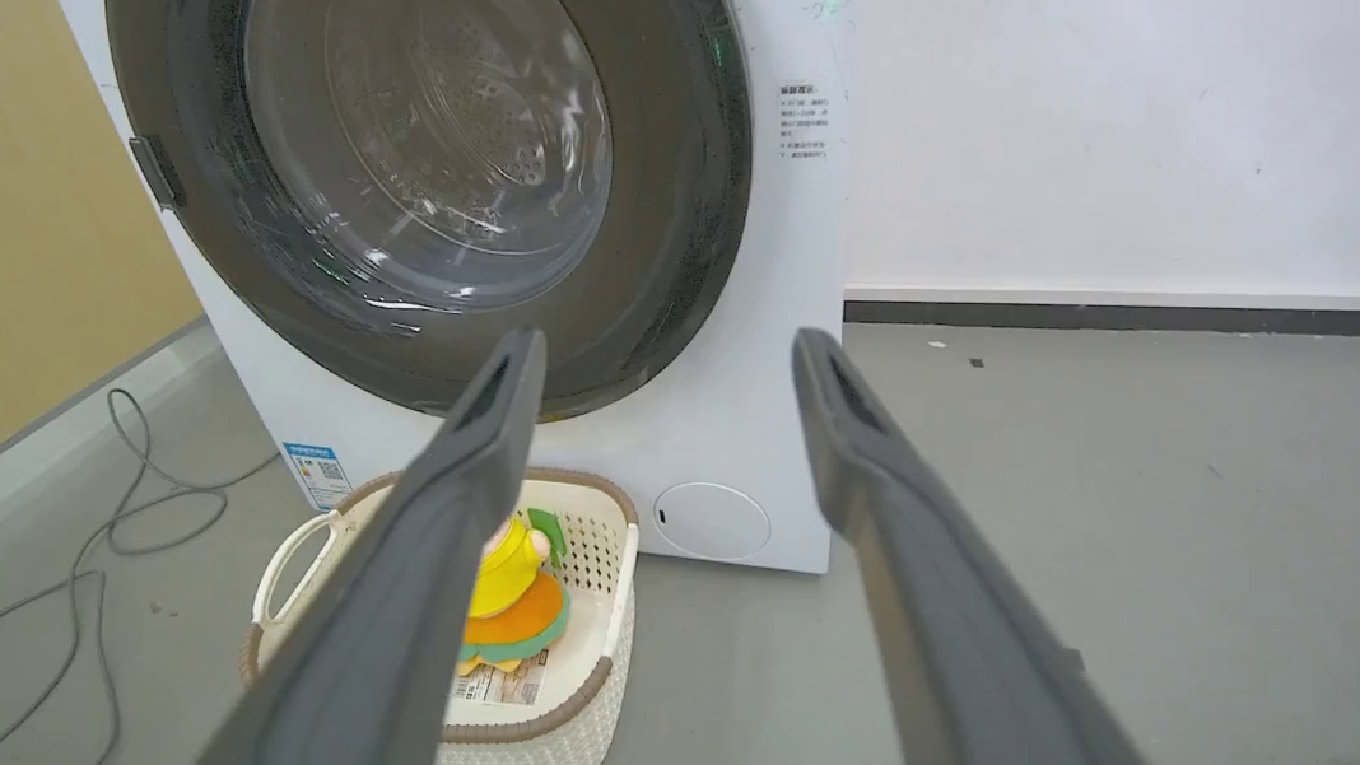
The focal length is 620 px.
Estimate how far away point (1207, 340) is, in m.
0.904
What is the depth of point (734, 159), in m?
0.375
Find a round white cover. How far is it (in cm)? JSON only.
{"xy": [712, 522], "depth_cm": 61.0}
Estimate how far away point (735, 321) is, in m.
0.485
